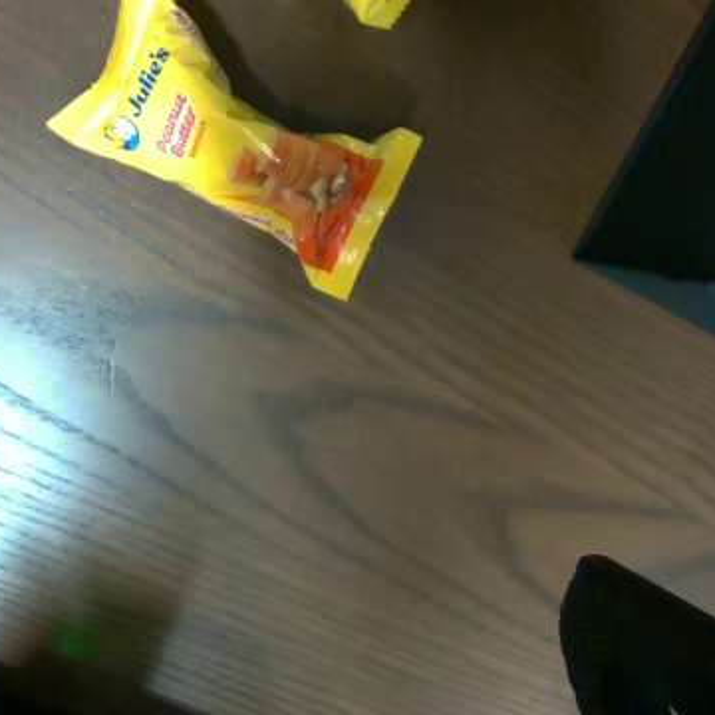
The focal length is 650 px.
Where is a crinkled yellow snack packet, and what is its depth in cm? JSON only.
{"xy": [159, 118], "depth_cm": 21.3}
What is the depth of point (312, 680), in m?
0.305
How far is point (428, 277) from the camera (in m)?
0.268
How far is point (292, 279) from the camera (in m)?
0.262
